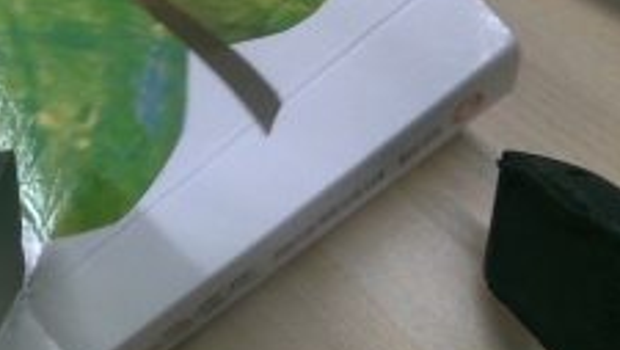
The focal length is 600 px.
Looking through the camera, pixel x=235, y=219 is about 85 mm away.
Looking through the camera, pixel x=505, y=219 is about 95 mm away.
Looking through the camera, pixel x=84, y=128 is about 90 mm away.
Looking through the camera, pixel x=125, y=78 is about 91 mm away.
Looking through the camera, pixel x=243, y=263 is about 86 mm away.
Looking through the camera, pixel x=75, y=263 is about 84 mm away.
